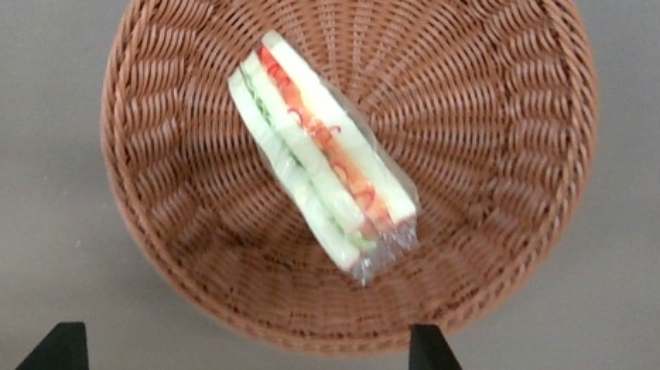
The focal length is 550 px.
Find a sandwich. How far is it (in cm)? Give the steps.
Pixel: (324, 156)
Opposite edges: (283, 184), (364, 121)
Span in pixels = sqrt((364 - 283)^2 + (184 - 121)^2) = 103 px
Actual span: about 5.5 cm
Depth = focal length * actual span / span in pixels = 550 * 5.5 / 103 = 29.4 cm
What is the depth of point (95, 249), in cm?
40.1
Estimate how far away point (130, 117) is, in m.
0.332
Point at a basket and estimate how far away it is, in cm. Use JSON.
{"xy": [175, 21], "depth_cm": 33.5}
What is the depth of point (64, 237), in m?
0.400
